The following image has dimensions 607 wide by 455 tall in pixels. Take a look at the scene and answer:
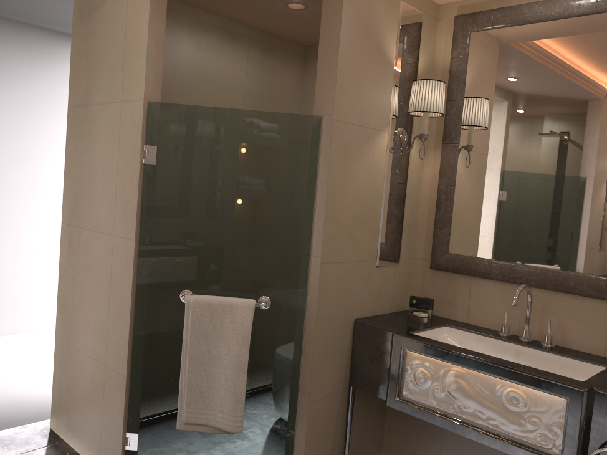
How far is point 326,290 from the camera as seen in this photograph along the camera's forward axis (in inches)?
99.2

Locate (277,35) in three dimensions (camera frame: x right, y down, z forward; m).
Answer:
(-0.18, -1.32, 3.78)

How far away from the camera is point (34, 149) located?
476cm

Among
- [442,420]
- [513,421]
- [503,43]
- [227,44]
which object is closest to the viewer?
[513,421]

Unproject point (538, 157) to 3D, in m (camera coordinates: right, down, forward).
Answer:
(1.09, -0.32, 2.55)

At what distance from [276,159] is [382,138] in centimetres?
327

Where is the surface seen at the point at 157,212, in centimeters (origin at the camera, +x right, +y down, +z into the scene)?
(-151, -16, 570)

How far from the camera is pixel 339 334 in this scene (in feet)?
8.61

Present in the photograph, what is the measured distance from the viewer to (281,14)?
332 cm

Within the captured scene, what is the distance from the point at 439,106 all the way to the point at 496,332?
1.11 metres

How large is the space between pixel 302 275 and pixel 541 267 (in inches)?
103

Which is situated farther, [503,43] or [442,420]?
[503,43]

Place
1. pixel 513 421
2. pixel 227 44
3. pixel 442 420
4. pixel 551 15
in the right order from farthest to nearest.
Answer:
1. pixel 227 44
2. pixel 551 15
3. pixel 442 420
4. pixel 513 421

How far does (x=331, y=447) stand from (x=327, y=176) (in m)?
1.31

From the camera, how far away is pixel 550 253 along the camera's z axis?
8.24 feet

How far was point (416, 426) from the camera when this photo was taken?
2848mm

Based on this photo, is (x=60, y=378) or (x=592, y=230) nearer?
(x=592, y=230)

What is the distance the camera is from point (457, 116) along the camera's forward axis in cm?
282

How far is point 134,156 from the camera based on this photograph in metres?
2.50

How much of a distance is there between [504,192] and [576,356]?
2.65 feet

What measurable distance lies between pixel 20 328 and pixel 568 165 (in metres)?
4.51

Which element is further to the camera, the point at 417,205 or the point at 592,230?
the point at 417,205

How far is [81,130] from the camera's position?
2.88 metres
